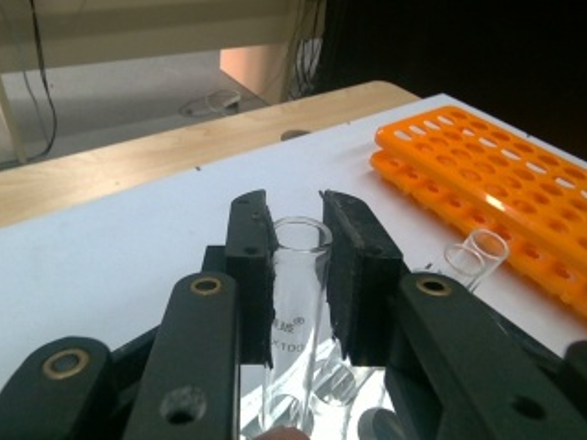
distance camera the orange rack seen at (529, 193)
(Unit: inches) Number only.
12.6

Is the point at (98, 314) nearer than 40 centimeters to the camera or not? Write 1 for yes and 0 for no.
1

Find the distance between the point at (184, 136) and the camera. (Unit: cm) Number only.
43.0

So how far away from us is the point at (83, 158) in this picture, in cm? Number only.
37.1

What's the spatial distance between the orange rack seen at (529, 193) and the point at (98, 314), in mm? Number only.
319

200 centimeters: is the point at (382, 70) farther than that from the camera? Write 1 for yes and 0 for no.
0

